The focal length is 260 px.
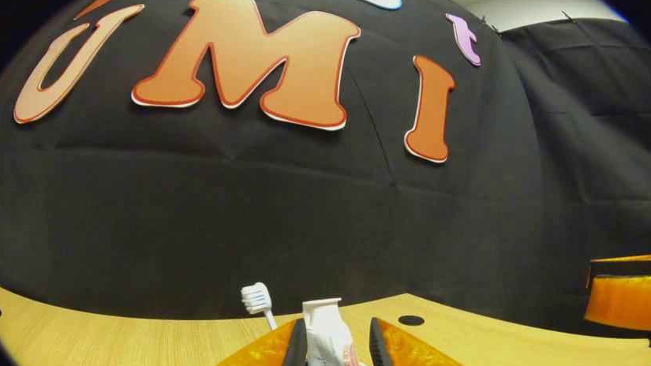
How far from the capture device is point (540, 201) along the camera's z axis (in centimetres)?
77.3

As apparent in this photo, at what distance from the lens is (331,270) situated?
1.528 feet

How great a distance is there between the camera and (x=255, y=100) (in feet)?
1.322

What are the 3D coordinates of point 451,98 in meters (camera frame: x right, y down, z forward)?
(0.366, -0.303, 0.653)

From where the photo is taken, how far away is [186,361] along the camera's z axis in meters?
0.216

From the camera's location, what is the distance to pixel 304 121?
0.442 meters

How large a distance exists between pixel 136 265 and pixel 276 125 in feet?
1.157

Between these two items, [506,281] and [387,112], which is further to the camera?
[506,281]

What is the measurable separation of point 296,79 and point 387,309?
0.563m

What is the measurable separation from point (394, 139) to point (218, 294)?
1.629 ft

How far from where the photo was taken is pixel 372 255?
512mm

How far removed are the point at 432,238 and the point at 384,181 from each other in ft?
0.777

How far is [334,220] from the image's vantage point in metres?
0.471

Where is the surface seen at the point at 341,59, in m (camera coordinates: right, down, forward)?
(0.029, -0.300, 0.478)

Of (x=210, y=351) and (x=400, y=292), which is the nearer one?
(x=210, y=351)

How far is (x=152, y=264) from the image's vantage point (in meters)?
0.316

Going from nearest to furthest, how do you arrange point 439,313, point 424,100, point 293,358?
point 293,358, point 439,313, point 424,100
